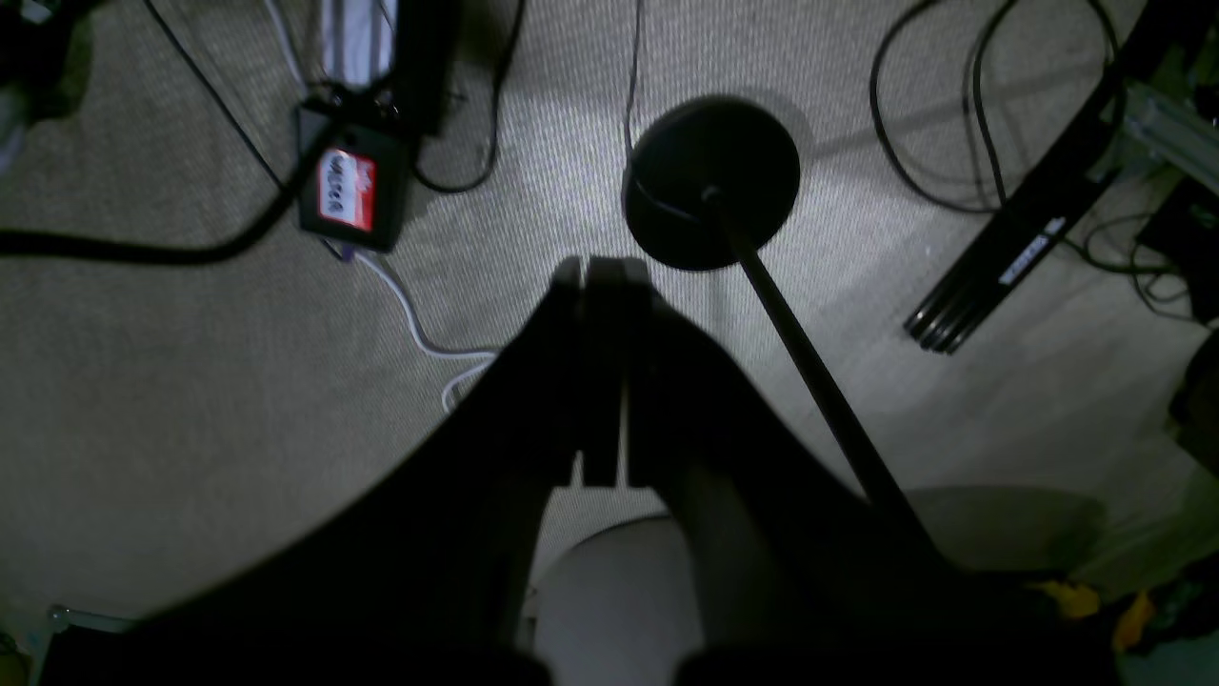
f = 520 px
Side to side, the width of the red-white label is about 5 cm.
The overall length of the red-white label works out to 7 cm.
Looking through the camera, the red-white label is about 52 cm away.
